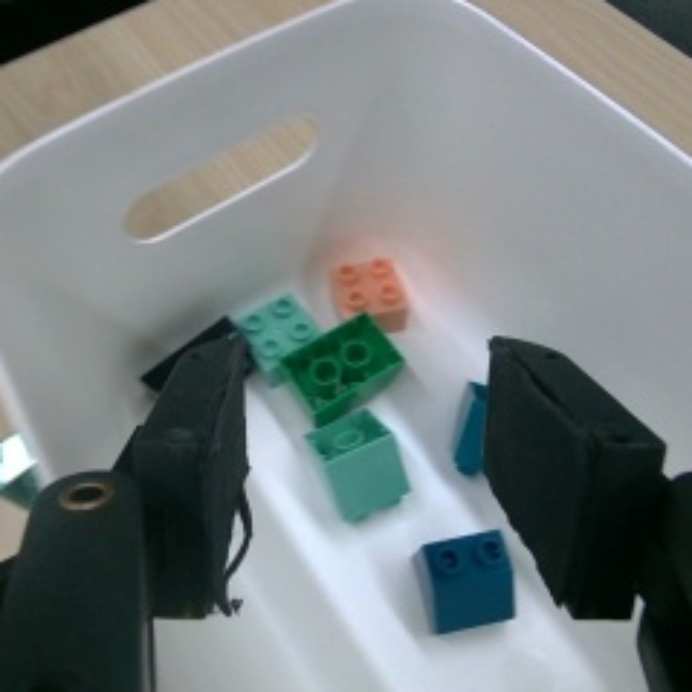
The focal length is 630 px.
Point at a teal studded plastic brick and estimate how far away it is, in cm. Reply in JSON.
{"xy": [351, 444], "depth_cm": 26.1}
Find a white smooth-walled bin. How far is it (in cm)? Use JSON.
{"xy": [571, 241], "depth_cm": 22.4}
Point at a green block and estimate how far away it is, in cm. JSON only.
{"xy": [279, 328], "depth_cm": 29.0}
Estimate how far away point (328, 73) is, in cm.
22.5
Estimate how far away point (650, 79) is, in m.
0.396
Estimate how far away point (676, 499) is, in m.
0.066
